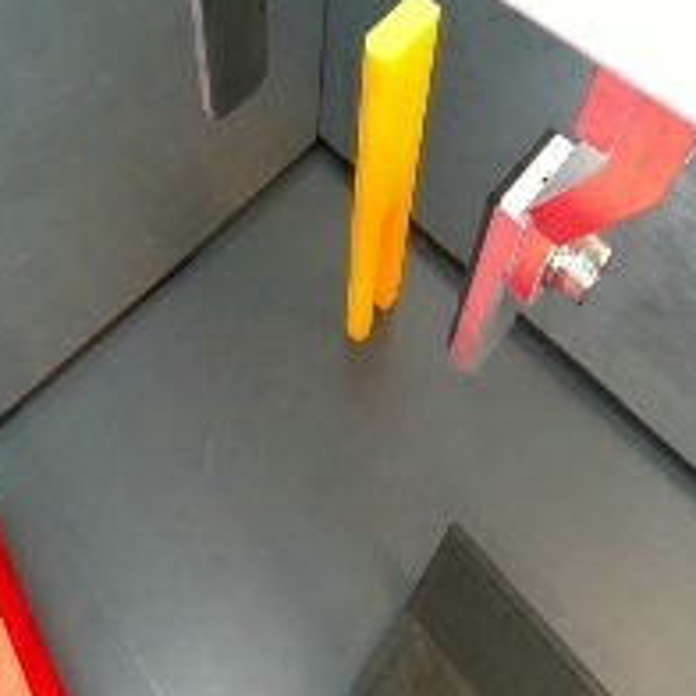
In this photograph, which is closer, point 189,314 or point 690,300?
point 690,300

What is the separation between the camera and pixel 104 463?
0.298m

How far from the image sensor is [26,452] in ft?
0.976

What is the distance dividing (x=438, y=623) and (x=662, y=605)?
0.114 m

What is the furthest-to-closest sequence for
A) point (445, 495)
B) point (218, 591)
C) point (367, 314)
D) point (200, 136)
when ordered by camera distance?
point (200, 136)
point (367, 314)
point (445, 495)
point (218, 591)

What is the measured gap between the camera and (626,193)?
9.2 cm

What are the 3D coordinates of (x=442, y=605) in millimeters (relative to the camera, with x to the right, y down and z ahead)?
(42, 88, 261)

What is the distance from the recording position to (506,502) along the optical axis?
0.995 ft

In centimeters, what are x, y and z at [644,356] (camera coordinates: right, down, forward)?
(16.0, 0.3, 31.4)

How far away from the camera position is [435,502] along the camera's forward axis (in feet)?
0.988

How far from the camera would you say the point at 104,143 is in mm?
316

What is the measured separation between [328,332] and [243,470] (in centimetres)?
8.3

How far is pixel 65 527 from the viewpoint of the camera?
0.925 ft

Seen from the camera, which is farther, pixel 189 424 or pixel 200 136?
pixel 200 136

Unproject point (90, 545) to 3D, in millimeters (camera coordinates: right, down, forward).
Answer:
(-132, 76, 279)

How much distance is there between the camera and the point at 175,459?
0.302 metres

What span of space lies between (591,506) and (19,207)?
1.092 ft

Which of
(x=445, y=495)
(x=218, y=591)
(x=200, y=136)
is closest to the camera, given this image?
(x=218, y=591)

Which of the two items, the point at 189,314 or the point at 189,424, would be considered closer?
the point at 189,424

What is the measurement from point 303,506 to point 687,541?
197mm

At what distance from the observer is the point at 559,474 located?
1.023 feet

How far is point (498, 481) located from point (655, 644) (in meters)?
0.088

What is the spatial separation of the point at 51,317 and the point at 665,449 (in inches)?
13.78
